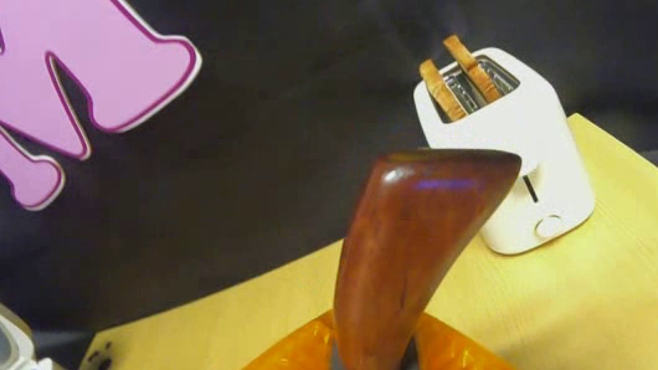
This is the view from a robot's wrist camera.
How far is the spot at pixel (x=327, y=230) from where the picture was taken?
Somewhere near 59.3 cm.
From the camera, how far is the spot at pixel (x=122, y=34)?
Approximately 33.1 cm.
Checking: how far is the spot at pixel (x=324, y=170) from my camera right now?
About 51.8 cm.
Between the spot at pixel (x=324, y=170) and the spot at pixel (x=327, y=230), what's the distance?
My estimate is 12.4 cm.
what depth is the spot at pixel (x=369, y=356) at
Close to 9.3 cm.
